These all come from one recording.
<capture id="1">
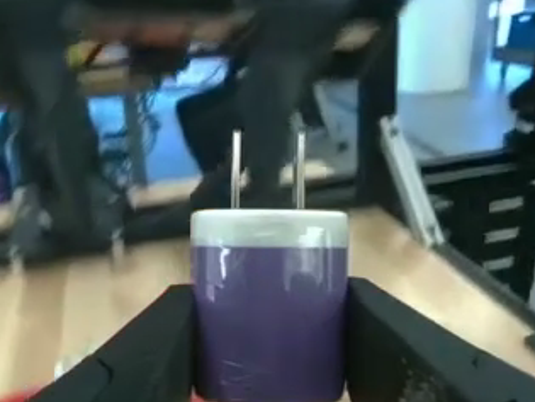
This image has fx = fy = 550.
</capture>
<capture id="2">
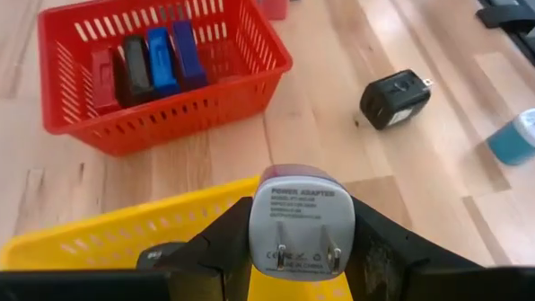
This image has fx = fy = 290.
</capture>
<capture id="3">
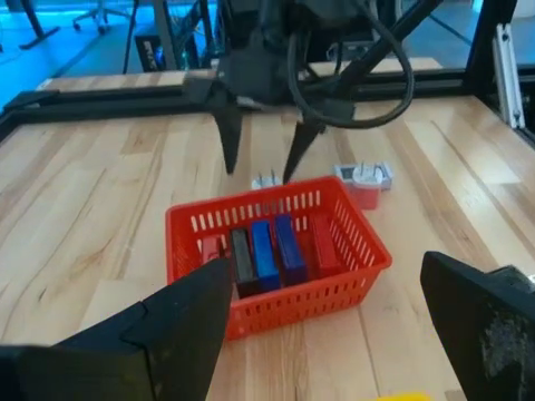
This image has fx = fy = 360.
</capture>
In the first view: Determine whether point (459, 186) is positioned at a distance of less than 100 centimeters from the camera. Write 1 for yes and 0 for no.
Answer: 1
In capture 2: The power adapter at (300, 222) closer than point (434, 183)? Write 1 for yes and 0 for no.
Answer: 1
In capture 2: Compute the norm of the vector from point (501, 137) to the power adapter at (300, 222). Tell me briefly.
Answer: Roughly 22.7 centimeters in a straight line.
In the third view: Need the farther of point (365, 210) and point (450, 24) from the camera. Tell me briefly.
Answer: Looks like point (450, 24).
